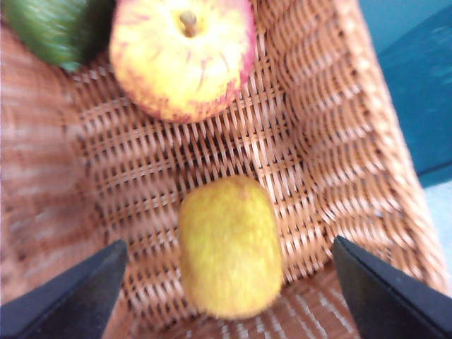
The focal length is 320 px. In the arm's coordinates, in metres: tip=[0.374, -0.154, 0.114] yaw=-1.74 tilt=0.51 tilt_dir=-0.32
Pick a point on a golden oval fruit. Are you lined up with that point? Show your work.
Golden oval fruit: at (227, 239)
Spot straight below the gripper: (229, 241)
Error right in the picture ≈ -0.001 m
Error up in the picture ≈ 0.001 m
Picture right, in the arm's axes = (cos(yaw), sin(yaw)) = (cos(-1.74), sin(-1.74)) = (-0.168, -0.986)
Picture up, in the arm's axes = (-sin(yaw), cos(yaw)) = (0.986, -0.168)
Move = error right · picture right + error up · picture up = -0.001 · (-0.168, -0.986) + 0.001 · (0.986, -0.168) = (0.001, 0.001) m
Goal = tip + move = (0.374, -0.154) + (0.001, 0.001) = (0.375, -0.153) m
Distance to move = √(0.001² + 0.001²) = 0.001 m
Lined up (within 0.02 m)? 0.001 < 0.02, so yes
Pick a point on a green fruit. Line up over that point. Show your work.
Green fruit: at (54, 29)
Spot straight below the gripper: (229, 241)
Error right in the picture ≈ -0.086 m
Error up in the picture ≈ 0.103 m
Picture right, in the arm's axes = (cos(yaw), sin(yaw)) = (cos(-1.74), sin(-1.74)) = (-0.168, -0.986)
Picture up, in the arm's axes = (-sin(yaw), cos(yaw)) = (0.986, -0.168)
Move = error right · picture right + error up · picture up = -0.086 · (-0.168, -0.986) + 0.103 · (0.986, -0.168) = (0.116, 0.067) m
Goal = tip + move = (0.374, -0.154) + (0.116, 0.067) = (0.490, -0.087) m
Distance to move = √(0.116² + 0.067²) = 0.134 m
Already lined up (within 0.02 m)? 0.134 ≥ 0.02, so no
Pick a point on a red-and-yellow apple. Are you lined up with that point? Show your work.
Red-and-yellow apple: at (181, 56)
Spot straight below the gripper: (229, 241)
Error right in the picture ≈ -0.022 m
Error up in the picture ≈ 0.079 m
Picture right, in the arm's axes = (cos(yaw), sin(yaw)) = (cos(-1.74), sin(-1.74)) = (-0.168, -0.986)
Picture up, in the arm's axes = (-sin(yaw), cos(yaw)) = (0.986, -0.168)
Move = error right · picture right + error up · picture up = -0.022 · (-0.168, -0.986) + 0.079 · (0.986, -0.168) = (0.082, 0.008) m
Goal = tip + move = (0.374, -0.154) + (0.082, 0.008) = (0.456, -0.146) m
Distance to move = √(0.082² + 0.008²) = 0.082 m
Lined up (within 0.02 m)? 0.082 ≥ 0.02, so no
